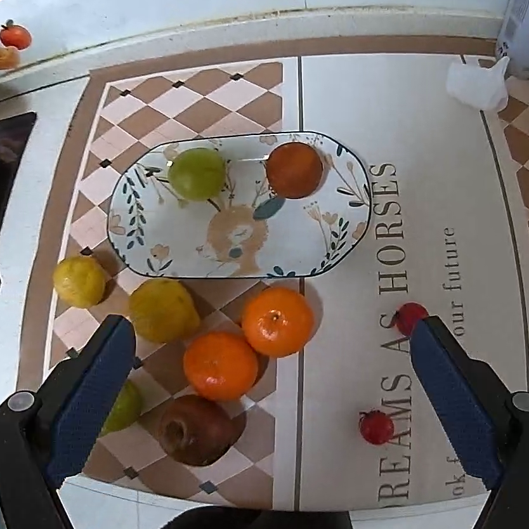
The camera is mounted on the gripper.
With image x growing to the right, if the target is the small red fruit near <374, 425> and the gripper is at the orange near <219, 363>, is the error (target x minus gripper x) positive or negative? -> positive
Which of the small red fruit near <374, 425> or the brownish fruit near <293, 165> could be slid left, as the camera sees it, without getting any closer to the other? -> the brownish fruit
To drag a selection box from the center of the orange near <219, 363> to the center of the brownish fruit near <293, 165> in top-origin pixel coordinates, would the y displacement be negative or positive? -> negative
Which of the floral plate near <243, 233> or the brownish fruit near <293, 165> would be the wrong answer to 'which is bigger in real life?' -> the brownish fruit
